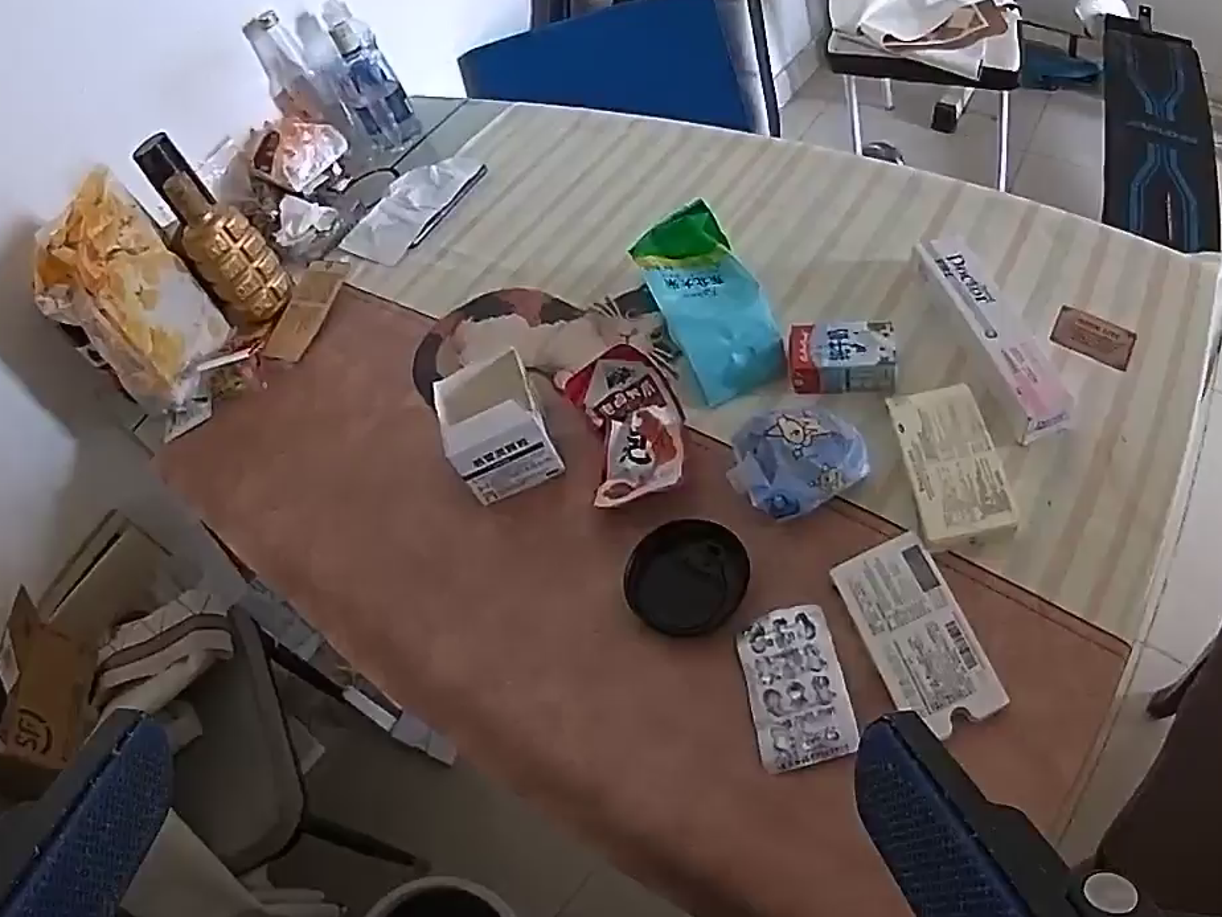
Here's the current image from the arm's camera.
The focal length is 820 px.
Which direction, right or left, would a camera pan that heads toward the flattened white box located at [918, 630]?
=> Right
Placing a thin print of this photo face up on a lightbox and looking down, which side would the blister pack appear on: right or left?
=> Right
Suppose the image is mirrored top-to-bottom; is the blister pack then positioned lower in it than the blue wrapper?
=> No
